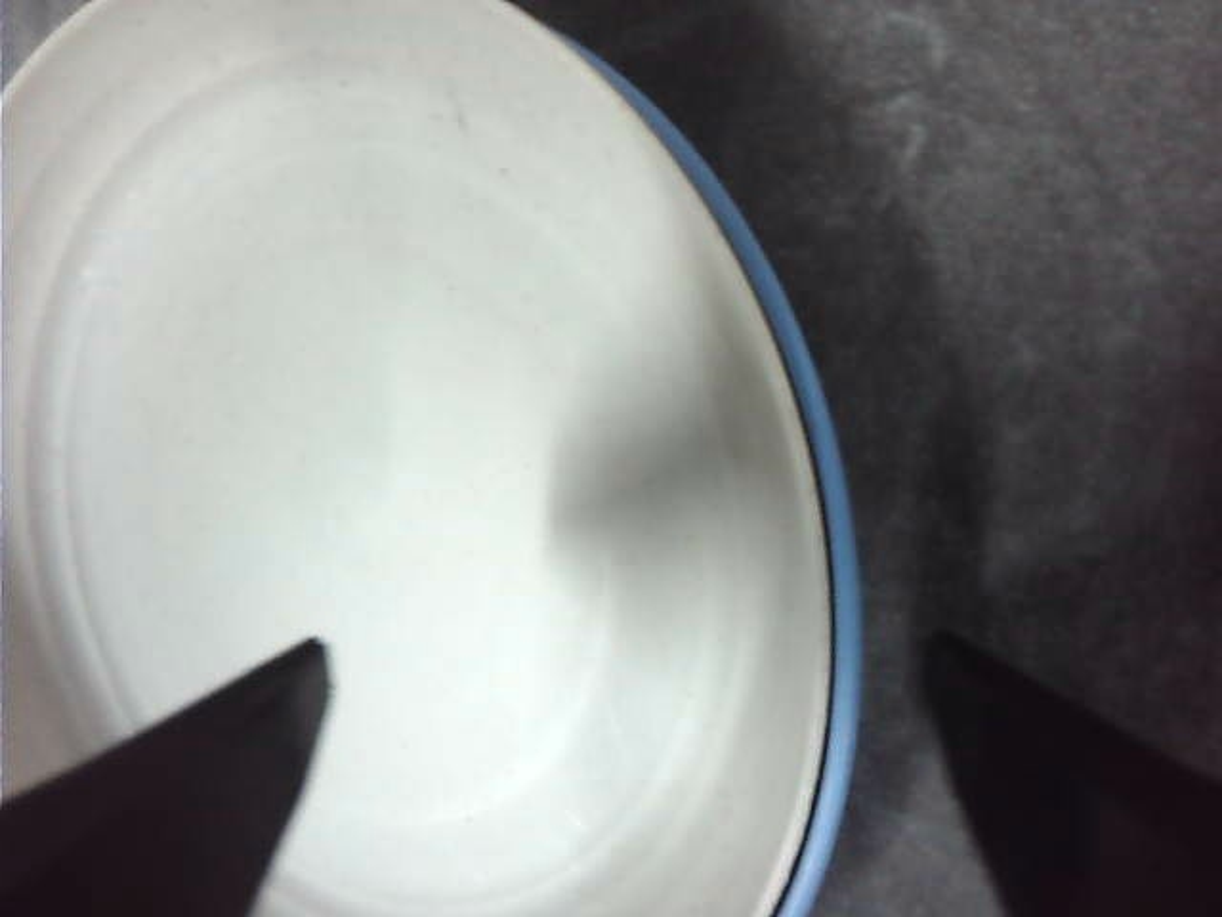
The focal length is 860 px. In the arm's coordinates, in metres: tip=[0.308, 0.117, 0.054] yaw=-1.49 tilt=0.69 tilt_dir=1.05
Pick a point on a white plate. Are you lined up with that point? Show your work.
White plate: at (392, 362)
Where the gripper would land if lowered vertically: (696, 640)
Offset right in the image ≈ -0.064 m
Offset up in the image ≈ 0.047 m
Image right, in the arm's axes = (cos(yaw), sin(yaw)) = (cos(-1.49), sin(-1.49)) = (0.081, -0.997)
Image up, in the arm's axes = (-sin(yaw), cos(yaw)) = (0.997, 0.081)
Move = offset right × image right + offset up × image up = -0.064 × (0.081, -0.997) + 0.047 × (0.997, 0.081) = (0.042, 0.068) m
Goal = tip + move = (0.308, 0.117) + (0.042, 0.068) = (0.350, 0.185) m
Length of the move = √(0.042² + 0.068²) = 0.080 m
Lined up (within 0.02 m)? 0.080 ≥ 0.02, so no
